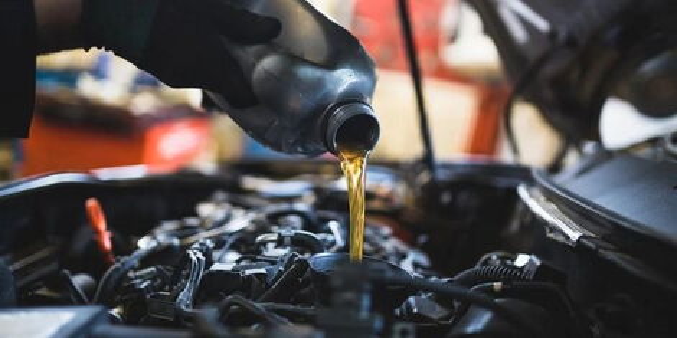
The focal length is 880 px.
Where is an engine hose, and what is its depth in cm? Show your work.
Location: (124, 269)
Opposite edges: (92, 299), (169, 238)
Size in pixels = √((169 - 92)² + (299 - 238)²) = 98 px
Physical size ≈ 9.5 cm
Distance = focal length × physical size / size in pixels = 880 × 9.5 / 98 = 85.3 cm
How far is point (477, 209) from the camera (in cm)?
124.9
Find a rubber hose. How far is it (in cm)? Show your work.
Location: (490, 275)
Opposite edges: (454, 278), (525, 273)
Size in pixels = √((525 - 454)² + (278 - 273)²) = 71 px
Physical size ≈ 6.3 cm
Distance = focal length × physical size / size in pixels = 880 × 6.3 / 71 = 78.1 cm
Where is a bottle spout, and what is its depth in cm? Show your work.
Location: (352, 128)
Opposite edges: (326, 137), (378, 120)
Size in pixels = √((378 - 326)² + (137 - 120)²) = 55 px
Physical size ≈ 5.0 cm
Distance = focal length × physical size / size in pixels = 880 × 5.0 / 55 = 80.0 cm
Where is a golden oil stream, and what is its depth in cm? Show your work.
Location: (355, 196)
Opposite edges: (352, 148), (357, 261)
Size in pixels = √((357 - 352)² + (261 - 148)²) = 113 px
Physical size ≈ 10.6 cm
Distance = focal length × physical size / size in pixels = 880 × 10.6 / 113 = 82.5 cm
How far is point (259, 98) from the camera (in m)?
0.824
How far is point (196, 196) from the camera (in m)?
1.243
